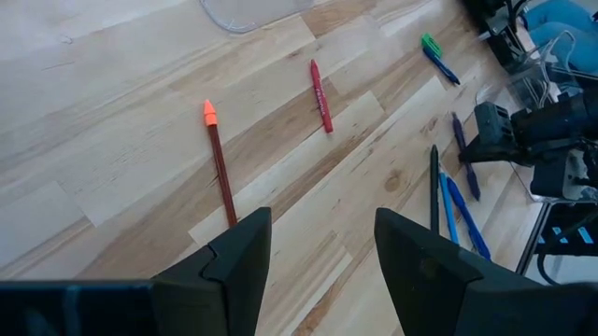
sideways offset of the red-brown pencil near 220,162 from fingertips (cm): 8.4 left
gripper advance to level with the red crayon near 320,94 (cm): 25.7
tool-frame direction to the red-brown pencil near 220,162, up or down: down
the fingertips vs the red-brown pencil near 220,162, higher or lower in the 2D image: lower
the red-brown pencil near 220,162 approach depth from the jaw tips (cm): 16.4
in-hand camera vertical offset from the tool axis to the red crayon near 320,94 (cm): 1.9 up
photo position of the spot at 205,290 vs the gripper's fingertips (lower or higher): lower
